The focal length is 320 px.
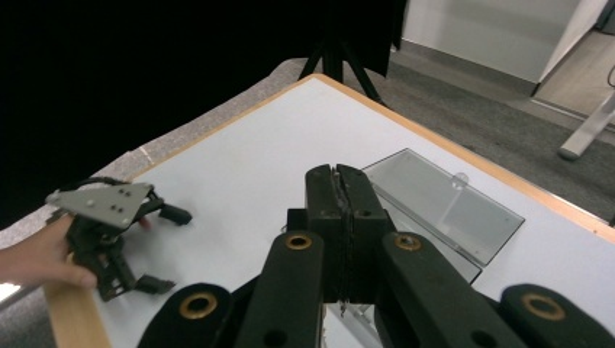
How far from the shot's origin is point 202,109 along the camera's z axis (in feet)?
4.35

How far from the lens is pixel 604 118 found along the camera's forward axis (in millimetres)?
1350

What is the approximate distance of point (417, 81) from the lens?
1.74m

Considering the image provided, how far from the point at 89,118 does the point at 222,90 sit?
514 mm

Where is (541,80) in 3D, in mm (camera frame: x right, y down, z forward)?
(1146, -455, 1526)

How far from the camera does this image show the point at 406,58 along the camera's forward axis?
6.237ft

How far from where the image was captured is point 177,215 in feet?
1.39

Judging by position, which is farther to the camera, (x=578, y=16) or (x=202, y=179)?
(x=578, y=16)

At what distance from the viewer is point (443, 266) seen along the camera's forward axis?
6.2 centimetres

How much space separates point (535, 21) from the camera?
1403 millimetres

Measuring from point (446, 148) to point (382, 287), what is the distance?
475mm

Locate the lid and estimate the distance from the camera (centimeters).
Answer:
(444, 203), 42.2 centimeters

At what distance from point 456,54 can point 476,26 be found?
190 millimetres

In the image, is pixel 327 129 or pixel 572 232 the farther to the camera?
pixel 327 129

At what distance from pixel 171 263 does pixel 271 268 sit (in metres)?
0.39

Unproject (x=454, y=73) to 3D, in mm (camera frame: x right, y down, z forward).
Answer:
(830, -564, 1763)

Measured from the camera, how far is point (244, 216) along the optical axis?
1.447ft

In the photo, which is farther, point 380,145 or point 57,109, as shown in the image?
point 57,109
